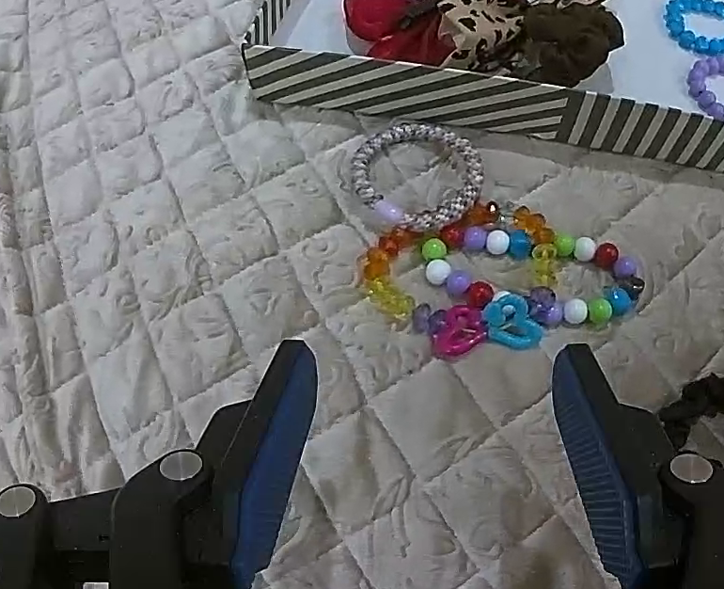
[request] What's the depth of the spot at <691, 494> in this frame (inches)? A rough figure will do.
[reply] 3 in from the camera.
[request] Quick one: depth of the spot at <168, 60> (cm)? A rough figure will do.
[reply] Roughly 29 cm from the viewpoint.
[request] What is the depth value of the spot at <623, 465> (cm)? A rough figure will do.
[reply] About 8 cm from the camera.
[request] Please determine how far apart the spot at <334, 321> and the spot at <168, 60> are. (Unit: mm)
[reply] approx 188 mm
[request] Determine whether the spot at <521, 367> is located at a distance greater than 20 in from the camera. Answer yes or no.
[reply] No.
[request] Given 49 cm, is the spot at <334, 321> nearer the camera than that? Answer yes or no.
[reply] Yes.
